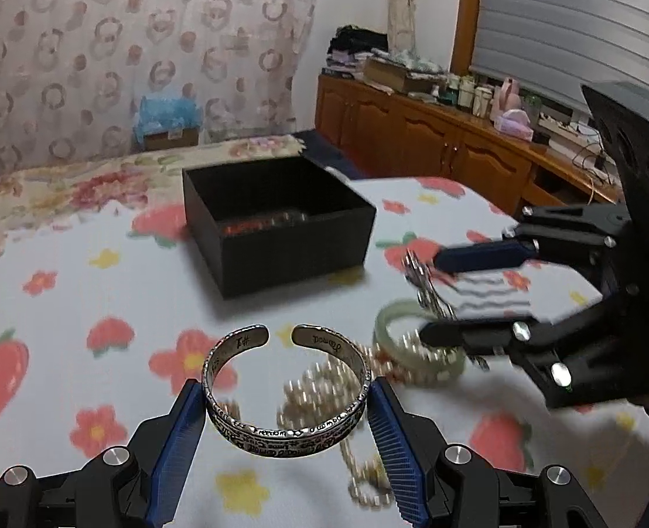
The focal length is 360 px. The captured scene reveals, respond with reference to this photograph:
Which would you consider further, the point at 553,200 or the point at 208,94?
the point at 208,94

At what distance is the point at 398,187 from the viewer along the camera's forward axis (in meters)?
0.480

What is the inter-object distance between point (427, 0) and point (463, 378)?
7.668ft

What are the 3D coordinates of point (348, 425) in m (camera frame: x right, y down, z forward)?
(0.008, 0.051, 0.107)

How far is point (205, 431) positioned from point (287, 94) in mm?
2252

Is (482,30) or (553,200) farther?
(482,30)

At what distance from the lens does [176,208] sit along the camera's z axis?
0.358m

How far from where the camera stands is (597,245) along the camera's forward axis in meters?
0.153

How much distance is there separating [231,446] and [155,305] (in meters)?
0.126

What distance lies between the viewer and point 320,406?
0.187 metres

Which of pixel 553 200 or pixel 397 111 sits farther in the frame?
pixel 397 111

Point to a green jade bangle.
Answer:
[405,358]

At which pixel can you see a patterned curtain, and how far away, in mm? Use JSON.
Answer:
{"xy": [112, 31], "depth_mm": 1375}

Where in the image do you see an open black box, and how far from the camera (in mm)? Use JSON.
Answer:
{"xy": [288, 242], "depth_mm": 255}

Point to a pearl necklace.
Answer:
(361,482)

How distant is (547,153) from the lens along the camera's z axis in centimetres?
125.1

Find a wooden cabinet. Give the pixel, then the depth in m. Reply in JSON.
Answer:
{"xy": [435, 136], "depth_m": 1.550}

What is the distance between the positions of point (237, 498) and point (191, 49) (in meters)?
2.155

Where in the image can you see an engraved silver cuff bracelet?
(284, 433)

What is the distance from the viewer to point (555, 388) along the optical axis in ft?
0.358

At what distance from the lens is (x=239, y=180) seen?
13.36 inches

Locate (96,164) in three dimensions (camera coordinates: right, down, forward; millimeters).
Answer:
(-846, -396, 1131)

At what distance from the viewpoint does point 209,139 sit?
202.6 centimetres
